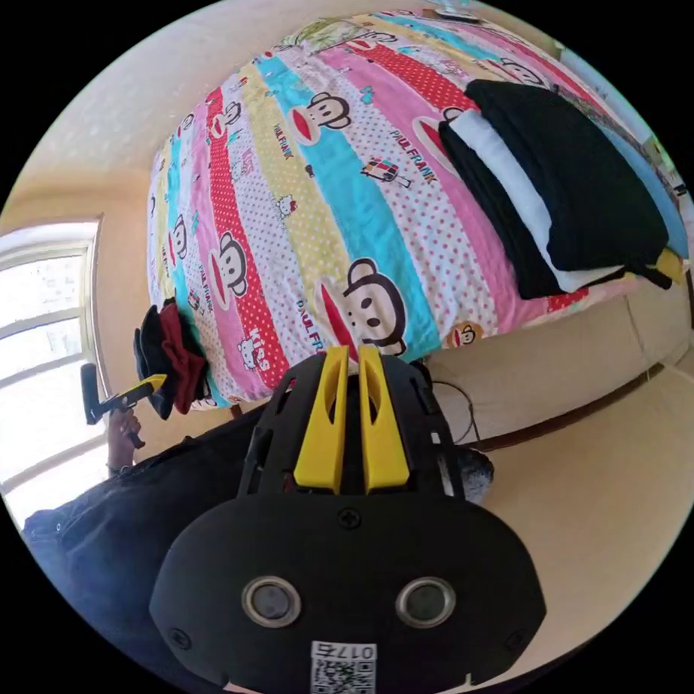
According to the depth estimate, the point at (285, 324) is 17.3 inches from the camera.
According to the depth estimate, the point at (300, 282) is 16.4 inches from the camera.
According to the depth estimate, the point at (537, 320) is 11.0 inches from the camera.
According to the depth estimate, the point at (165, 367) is 18.7 inches from the camera.
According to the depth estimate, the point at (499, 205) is 9.5 inches from the camera.
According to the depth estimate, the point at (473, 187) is 10.3 inches from the camera.
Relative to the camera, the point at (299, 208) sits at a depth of 15.7 inches.
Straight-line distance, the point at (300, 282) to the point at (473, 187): 14.6 inches.
